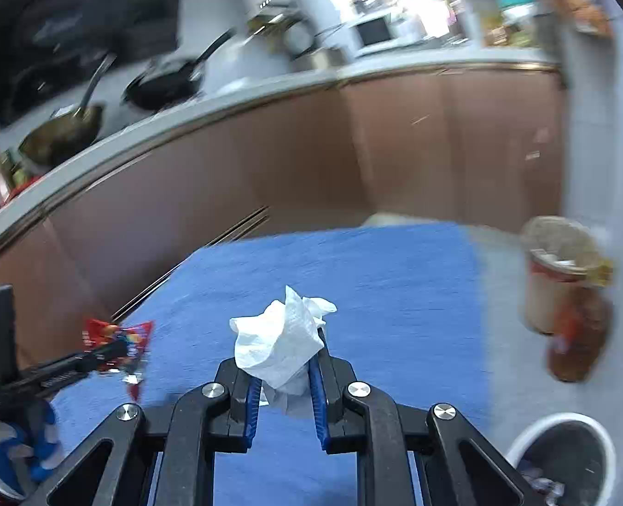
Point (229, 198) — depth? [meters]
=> 0.759 meters
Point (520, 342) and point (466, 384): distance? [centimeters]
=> 66.9 centimeters
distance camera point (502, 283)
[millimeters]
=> 857 millimeters
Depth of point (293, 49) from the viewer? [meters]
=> 1.345 meters
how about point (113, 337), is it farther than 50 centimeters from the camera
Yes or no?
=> no
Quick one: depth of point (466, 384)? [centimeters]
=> 21.4 centimeters
